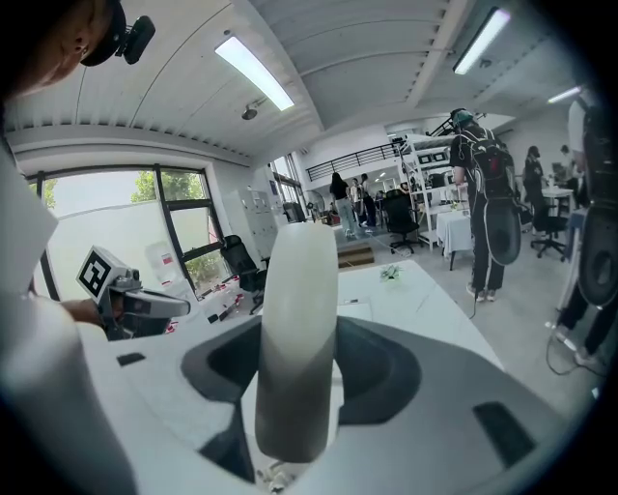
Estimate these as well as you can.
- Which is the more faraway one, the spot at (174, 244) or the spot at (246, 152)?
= spot at (246, 152)
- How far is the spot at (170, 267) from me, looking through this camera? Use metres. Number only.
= 1.28
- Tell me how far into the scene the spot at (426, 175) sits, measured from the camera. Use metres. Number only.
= 1.96
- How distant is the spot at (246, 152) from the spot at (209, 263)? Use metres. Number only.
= 2.59
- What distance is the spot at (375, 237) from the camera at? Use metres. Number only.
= 3.07
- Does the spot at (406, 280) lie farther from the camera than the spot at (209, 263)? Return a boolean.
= False
